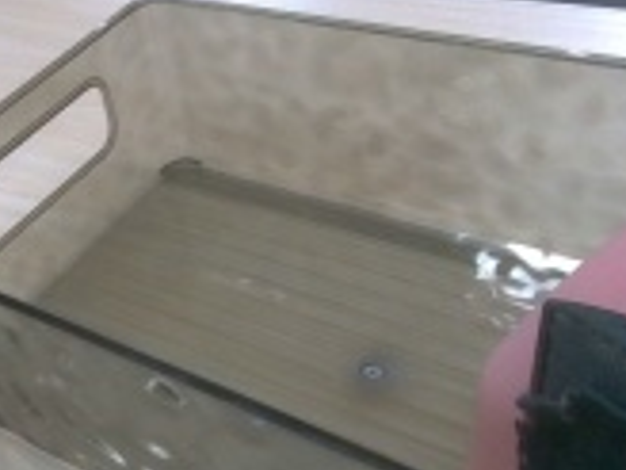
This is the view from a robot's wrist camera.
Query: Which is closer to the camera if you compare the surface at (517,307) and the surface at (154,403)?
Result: surface at (154,403)
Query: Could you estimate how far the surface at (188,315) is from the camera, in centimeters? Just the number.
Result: 29.4
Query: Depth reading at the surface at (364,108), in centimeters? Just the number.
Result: 30.6
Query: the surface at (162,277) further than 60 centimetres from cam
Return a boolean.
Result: False
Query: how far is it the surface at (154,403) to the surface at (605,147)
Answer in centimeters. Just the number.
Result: 17.0
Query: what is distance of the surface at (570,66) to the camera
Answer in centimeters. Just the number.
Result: 26.9
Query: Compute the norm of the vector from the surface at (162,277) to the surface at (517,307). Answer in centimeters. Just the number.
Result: 12.4
